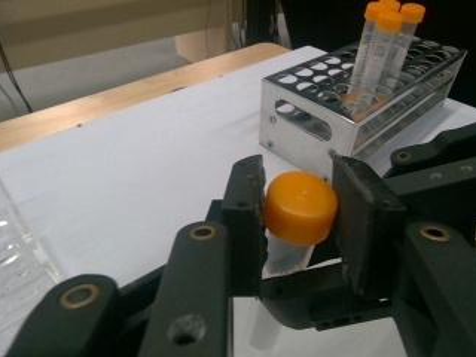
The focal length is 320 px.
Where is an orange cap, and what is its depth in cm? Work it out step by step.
Position in the image: (301, 198)
Endpoints: (288, 242), (310, 174)
Size in pixels = √((310 − 288)² + (242 − 174)²) = 71 px
Real size ≈ 2.2 cm
Distance = focal length × real size / size in pixels = 320 × 2.2 / 71 = 9.9 cm
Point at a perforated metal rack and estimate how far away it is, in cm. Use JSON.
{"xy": [339, 118], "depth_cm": 25.4}
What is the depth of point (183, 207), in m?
0.273
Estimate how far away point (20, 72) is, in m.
1.978
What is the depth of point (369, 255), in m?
0.078
